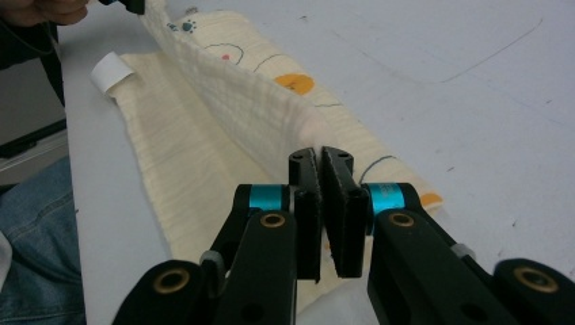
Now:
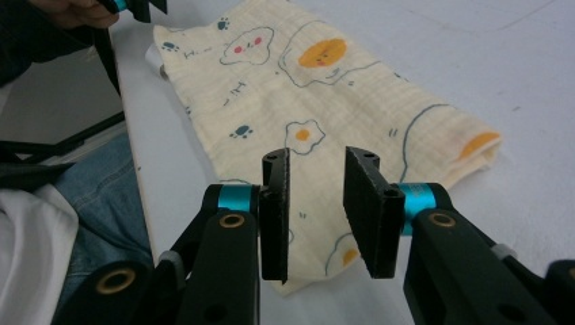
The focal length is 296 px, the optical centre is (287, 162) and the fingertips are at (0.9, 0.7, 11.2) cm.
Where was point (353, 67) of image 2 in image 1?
[318, 103]
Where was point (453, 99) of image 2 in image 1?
[397, 153]
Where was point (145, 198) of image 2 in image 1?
[81, 245]
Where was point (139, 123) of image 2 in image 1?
[80, 157]
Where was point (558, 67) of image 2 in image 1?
[488, 128]
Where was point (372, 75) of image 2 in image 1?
[335, 114]
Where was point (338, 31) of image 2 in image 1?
[305, 69]
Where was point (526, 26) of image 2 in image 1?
[465, 82]
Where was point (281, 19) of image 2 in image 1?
[252, 43]
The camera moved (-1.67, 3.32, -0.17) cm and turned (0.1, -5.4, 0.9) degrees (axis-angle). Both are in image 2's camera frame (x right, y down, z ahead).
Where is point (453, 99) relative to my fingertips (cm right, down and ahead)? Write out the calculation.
Match in image 1: (397, 153)
Lens distortion: small
Without the rotation = (397, 153) rotated by (-0.1, 5.4, -0.9) degrees = (430, 151)
Disparity in y = 151 - 99 = 52 px
Pixels from centre = 151 - 162 = -11 px
Depth = (focal length * move down - pixels from centre * move ahead) / disparity = (296 * 3.32 - (-11) * (-0.17)) / 52 = (982.72 - 1.87) / 52 = 980.85 / 52 = 18.9 cm
Right of the camera = (x - centre x) * depth / focal length = (453 - 287) * 18.9 / 296 = 10.6 cm
Down from the camera = (y - centre y) * depth / focal length = (99 - 162) * 18.9 / 296 = -4.0 cm
Offset = (right, down, depth) - fingertips = (10.6, -4.0, 18.9) - (0.9, 0.7, 11.2) = (9.7, -4.7, 7.7) cm
Would closing now pinch that exact spot? no
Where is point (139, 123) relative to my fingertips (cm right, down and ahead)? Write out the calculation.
Match in image 1: (80, 157)
Lens distortion: small
Without the rotation = (80, 157) rotated by (-0.1, 5.4, -0.9) degrees = (119, 161)
Disparity in y = 161 - 123 = 38 px
Pixels from centre = 161 - 162 = -1 px
Depth = (focal length * move down - pixels from centre * move ahead) / disparity = (296 * 3.32 - (-1) * (-0.17)) / 38 = (982.72 - 0.17) / 38 = 982.55 / 38 = 25.9 cm
Right of the camera ~ -13.1 cm
Down from the camera ~ -3.4 cm
Offset = (right, down, depth) - fingertips = (-13.1, -3.4, 25.9) - (0.9, 0.7, 11.2) = (-14.0, -4.1, 14.7) cm
Would closing now pinch that exact spot? no
